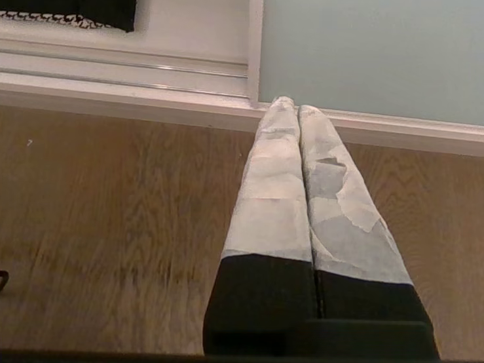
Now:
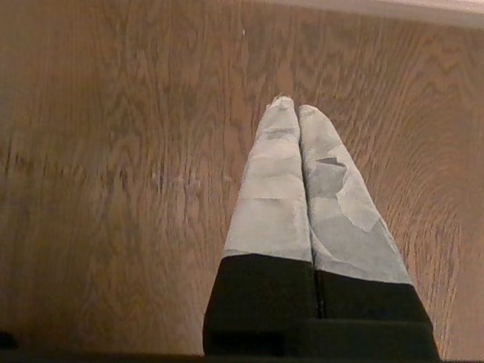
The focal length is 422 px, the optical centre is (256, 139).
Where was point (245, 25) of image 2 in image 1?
[242, 150]
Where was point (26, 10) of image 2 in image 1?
[70, 138]
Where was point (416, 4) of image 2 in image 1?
[371, 131]
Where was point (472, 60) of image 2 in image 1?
[423, 174]
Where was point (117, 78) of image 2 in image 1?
[137, 190]
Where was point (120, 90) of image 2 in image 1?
[139, 200]
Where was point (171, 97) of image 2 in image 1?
[181, 205]
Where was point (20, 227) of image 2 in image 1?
[35, 321]
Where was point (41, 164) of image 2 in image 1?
[64, 262]
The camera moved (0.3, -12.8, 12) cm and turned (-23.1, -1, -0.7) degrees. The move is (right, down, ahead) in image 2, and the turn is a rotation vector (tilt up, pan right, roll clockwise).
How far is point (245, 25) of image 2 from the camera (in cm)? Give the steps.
Match in image 1: (242, 150)
Lens distortion: small
With the camera's turn undone = (242, 150) rotated by (23.1, 1, 0.7) degrees = (250, -28)
Disparity in y = -28 - 25 = -53 px
Pixels from centre = -28 - 139 = -167 px
Depth = (focal length * move down - pixels from centre * move ahead) / disparity = (422 * (-12.8) - (-167) * 12) / (-53) = (-5401.6 - (-2004)) / (-53) = -3397.6 / (-53) = 64.1 cm
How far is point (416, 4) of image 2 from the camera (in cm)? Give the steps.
Match in image 1: (371, 131)
Lens distortion: small
With the camera's turn undone = (371, 131) rotated by (23.1, 1, 0.7) degrees = (392, -49)
Disparity in y = -49 - 4 = -53 px
Pixels from centre = -49 - 139 = -188 px
Depth = (focal length * move down - pixels from centre * move ahead) / disparity = (422 * (-12.8) - (-188) * 12) / (-53) = (-5401.6 - (-2256)) / (-53) = -3145.6 / (-53) = 59.4 cm
